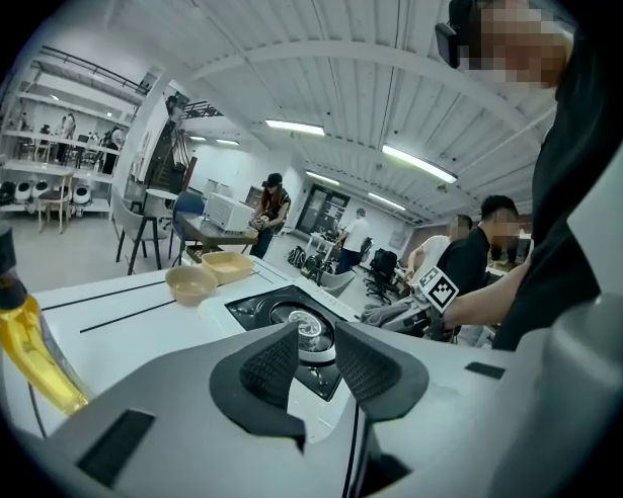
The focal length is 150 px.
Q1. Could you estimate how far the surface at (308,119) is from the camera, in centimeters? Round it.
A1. It's 258 cm away.

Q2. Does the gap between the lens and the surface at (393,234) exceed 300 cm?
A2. Yes

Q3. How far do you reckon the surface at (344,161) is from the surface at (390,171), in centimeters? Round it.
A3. Looks like 128 cm.

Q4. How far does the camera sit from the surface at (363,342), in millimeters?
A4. Maybe 73 mm.

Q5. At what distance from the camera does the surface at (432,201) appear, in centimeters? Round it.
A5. Somewhere near 357 cm.

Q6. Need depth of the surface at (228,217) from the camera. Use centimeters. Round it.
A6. Maybe 124 cm.

